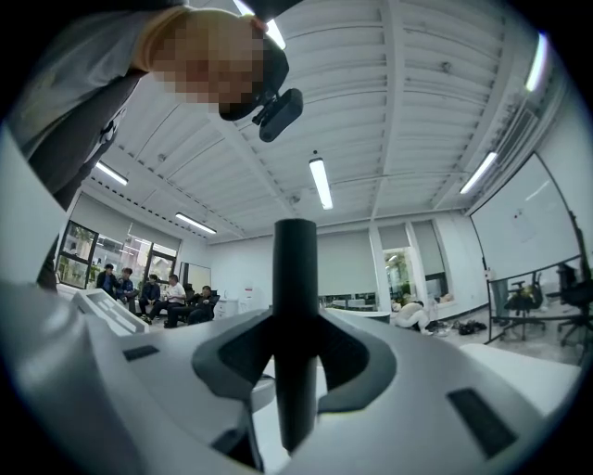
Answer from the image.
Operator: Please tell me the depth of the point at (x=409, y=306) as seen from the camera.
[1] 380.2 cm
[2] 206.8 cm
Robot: [2] 206.8 cm
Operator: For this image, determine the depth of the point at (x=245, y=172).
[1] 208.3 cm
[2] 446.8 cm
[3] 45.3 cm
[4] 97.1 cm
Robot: [1] 208.3 cm
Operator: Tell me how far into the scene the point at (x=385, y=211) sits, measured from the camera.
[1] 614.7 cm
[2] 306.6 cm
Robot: [2] 306.6 cm
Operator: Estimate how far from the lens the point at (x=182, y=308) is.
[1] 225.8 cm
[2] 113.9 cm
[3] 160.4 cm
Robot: [1] 225.8 cm
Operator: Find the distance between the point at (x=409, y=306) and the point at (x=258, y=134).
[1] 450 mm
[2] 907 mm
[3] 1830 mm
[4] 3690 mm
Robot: [4] 3690 mm
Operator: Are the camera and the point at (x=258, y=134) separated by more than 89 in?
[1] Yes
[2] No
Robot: [2] No
